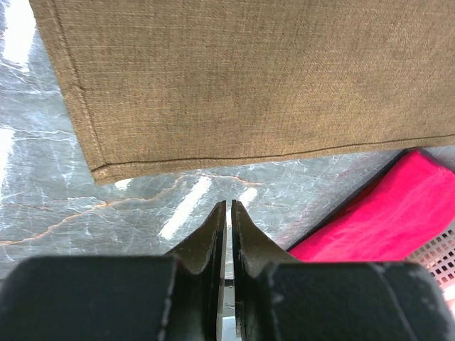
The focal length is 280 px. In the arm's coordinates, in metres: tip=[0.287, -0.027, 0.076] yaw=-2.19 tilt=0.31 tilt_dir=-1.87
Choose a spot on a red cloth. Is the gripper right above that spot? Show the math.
Red cloth: pixel (409, 207)
Where the gripper would land: (201, 134)
Error right in the image ≈ 0.237 m
Error up in the image ≈ -0.144 m
Image right, in the arm's axes = (cos(yaw), sin(yaw)) = (cos(-2.19), sin(-2.19)) = (-0.580, -0.814)
Image up, in the arm's axes = (-sin(yaw), cos(yaw)) = (0.814, -0.580)
Move = error right · image right + error up · image up = 0.237 · (-0.580, -0.814) + (-0.144) · (0.814, -0.580) = (-0.255, -0.109) m
Target = tip + move = (0.287, -0.027) + (-0.255, -0.109) = (0.032, -0.136) m
Distance to move = √((-0.255)² + (-0.109)²) = 0.277 m
Lined up (within 0.02 m)? 0.277 ≥ 0.02, so no
